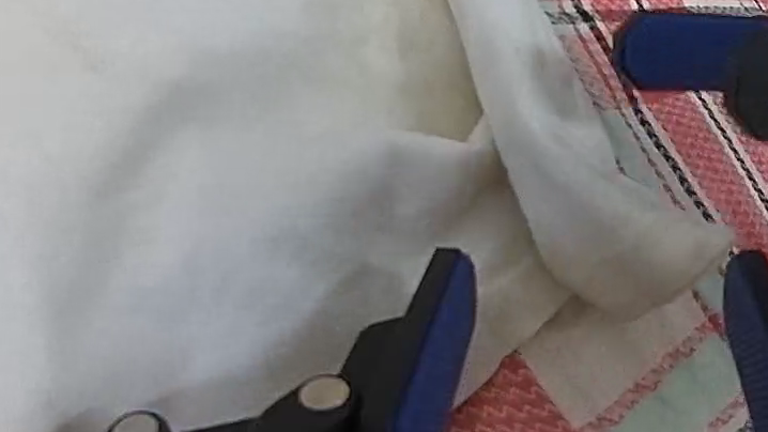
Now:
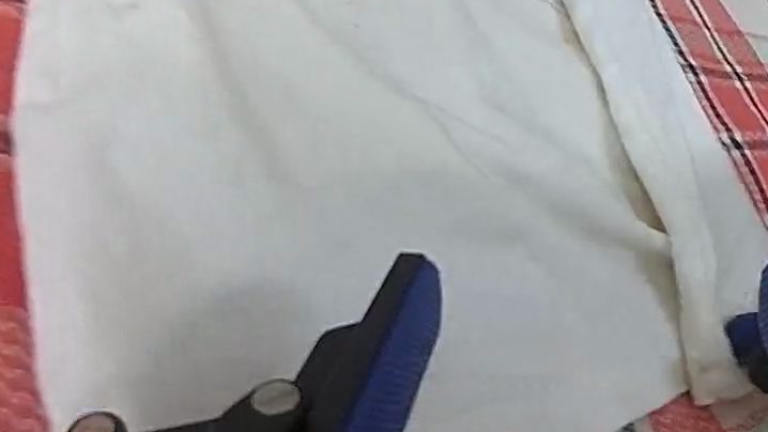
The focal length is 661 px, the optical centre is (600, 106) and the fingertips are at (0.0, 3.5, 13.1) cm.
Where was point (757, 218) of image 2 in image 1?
[616, 110]
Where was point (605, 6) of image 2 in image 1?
out of view
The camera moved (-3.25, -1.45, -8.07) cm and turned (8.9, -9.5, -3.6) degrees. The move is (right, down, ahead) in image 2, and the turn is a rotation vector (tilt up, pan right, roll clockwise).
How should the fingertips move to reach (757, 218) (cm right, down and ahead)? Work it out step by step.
In image 1: (616, 110)
Lens distortion: too large to triangulate
Estimated depth ≈ 31.0 cm
Right of the camera ≈ 7.6 cm
Down from the camera ≈ 5.4 cm
Offset = (right, down, depth) - fingertips = (7.6, 5.4, 31.0) - (0.0, 3.5, 13.1) = (7.6, 1.9, 17.9) cm
Would closing now pinch that exact spot? no
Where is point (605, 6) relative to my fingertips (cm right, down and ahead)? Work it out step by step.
In image 1: out of view, so can't triangulate
Estimated depth ≈ 32.4 cm
Right of the camera = (x - centre x) × depth / focal length = (605 - 600) × 32.4 / 661 = 0.2 cm
Down from the camera = (y - centre y) × depth / focal length = (6 - 106) × 32.4 / 661 = -4.9 cm
Offset = (right, down, depth) - fingertips = (0.2, -4.9, 32.4) - (0.0, 3.5, 13.1) = (0.2, -8.4, 19.3) cm
Would closing now pinch that exact spot? no
